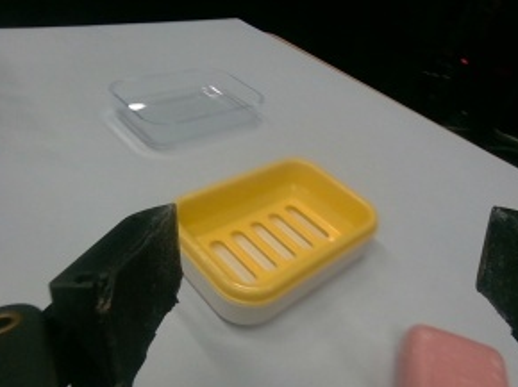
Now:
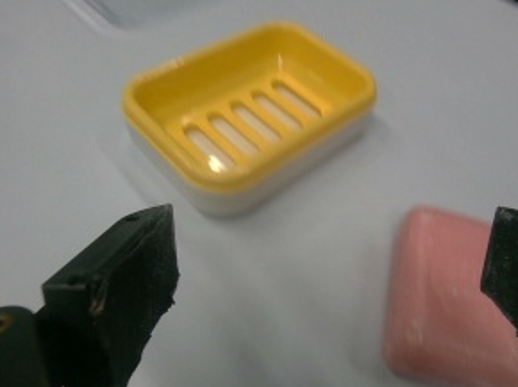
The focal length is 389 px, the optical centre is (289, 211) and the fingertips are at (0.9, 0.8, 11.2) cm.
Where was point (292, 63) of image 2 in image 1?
[304, 192]
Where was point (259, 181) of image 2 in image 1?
[276, 294]
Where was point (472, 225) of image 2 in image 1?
[468, 345]
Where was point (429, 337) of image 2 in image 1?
out of view
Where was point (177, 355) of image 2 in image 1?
out of view
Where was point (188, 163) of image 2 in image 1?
[215, 272]
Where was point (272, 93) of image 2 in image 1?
[287, 217]
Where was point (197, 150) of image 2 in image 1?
[222, 263]
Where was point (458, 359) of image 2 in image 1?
out of view
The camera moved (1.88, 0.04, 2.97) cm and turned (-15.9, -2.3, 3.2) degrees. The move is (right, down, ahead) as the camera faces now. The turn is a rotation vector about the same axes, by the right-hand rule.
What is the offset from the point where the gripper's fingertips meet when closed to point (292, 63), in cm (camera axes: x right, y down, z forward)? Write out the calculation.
In image 1: (304, 192)
Lens distortion: small
Corrected for the turn = (304, 192) rotated by (15.9, 2.3, -3.2) degrees = (317, 78)
Shift in x = 317 − 292 = 25 px
Pixels from centre = 317 − 289 = 28 px
Depth = (focal length × move right − pixels from centre × move ahead) / shift = (389 × 1.88 − 28 × 2.97) / 25 = (731.32 − 83.16) / 25 = 648.16 / 25 = 25.9 cm
Right of the camera = (x − centre x) × depth / focal length = (292 − 289) × 25.9 / 389 = 0.2 cm
Down from the camera = (y − centre y) × depth / focal length = (63 − 211) × 25.9 / 389 = -9.9 cm
Offset = (right, down, depth) − fingertips = (0.2, -9.9, 25.9) − (0.9, 0.8, 11.2) = (-0.7, -10.7, 14.7) cm
Between the fingers? no
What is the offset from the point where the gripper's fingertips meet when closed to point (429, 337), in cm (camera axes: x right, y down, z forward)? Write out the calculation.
In image 1: out of view, so can't triangulate
Depth ≈ 14.9 cm
Right of the camera = (x − centre x) × depth / focal length = (429 − 289) × 14.9 / 389 = 5.4 cm
Down from the camera = (y − centre y) × depth / focal length = (337 − 211) × 14.9 / 389 = 4.8 cm
Offset = (right, down, depth) − fingertips = (5.4, 4.8, 14.9) − (0.9, 0.8, 11.2) = (4.5, 4.0, 3.7) cm
Between the fingers? no
